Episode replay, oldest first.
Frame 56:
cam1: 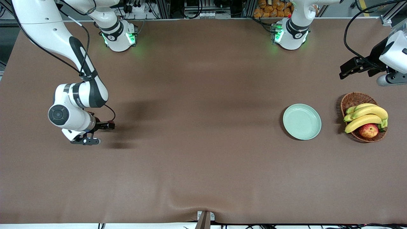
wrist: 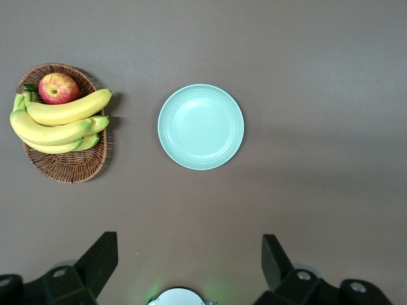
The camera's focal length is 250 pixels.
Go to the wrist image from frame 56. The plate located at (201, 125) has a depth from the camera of 586 mm.
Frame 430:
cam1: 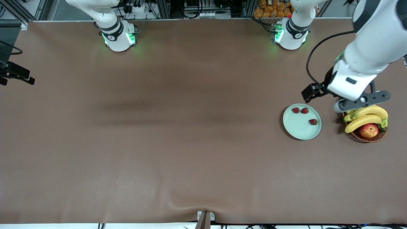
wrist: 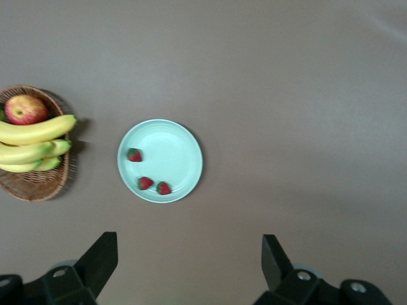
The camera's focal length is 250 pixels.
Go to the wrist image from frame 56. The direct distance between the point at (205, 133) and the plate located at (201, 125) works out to 20 mm.
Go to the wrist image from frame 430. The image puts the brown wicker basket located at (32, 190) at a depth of 616 mm.
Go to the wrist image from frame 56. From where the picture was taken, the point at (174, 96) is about 557 mm away.
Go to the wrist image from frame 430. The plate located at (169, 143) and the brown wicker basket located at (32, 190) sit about 371 mm from each other.
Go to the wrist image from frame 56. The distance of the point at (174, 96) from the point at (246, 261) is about 480 mm.
